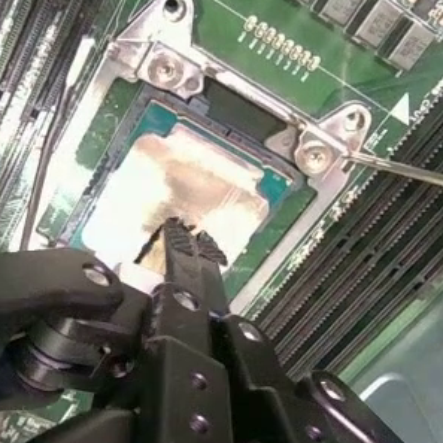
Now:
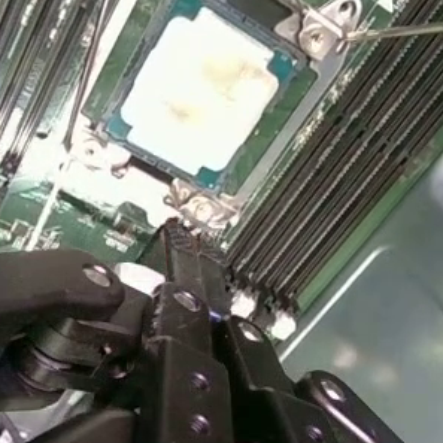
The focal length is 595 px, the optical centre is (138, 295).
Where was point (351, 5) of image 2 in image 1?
[358, 116]
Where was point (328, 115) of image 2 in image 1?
[330, 235]
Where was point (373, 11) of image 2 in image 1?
[385, 122]
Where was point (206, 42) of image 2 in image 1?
[182, 161]
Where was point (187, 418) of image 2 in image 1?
on the gripper
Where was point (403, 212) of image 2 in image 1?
[415, 336]
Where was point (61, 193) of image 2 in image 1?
hidden
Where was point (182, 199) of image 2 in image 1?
hidden
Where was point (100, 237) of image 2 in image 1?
hidden
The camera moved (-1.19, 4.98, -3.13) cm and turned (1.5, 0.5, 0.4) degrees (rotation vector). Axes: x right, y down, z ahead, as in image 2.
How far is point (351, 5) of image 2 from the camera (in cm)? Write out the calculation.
Match in image 1: (358, 116)
Lens distortion: small
Without the rotation = (358, 116) rotated by (-1.5, -0.5, -0.4) degrees = (349, 132)
Shift in y = 132 - 5 = 127 px
Pixels from centre = 132 - 295 = -163 px
Depth = (focal length * move down - pixels from centre * move ahead) / shift = (595 * 4.98 - (-163) * (-3.13)) / 127 = (2963.1 - 510.19) / 127 = 2452.91 / 127 = 19.3 cm
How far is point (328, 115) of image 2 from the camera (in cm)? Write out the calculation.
Match in image 1: (330, 235)
Lens distortion: small
Without the rotation = (330, 235) rotated by (-1.5, -0.5, -0.4) degrees = (323, 250)
Shift in y = 250 - 115 = 135 px
Pixels from centre = 250 - 295 = -45 px
Depth = (focal length * move down - pixels from centre * move ahead) / shift = (595 * 4.98 - (-45) * (-3.13)) / 135 = (2963.1 - 140.85) / 135 = 2822.25 / 135 = 20.9 cm
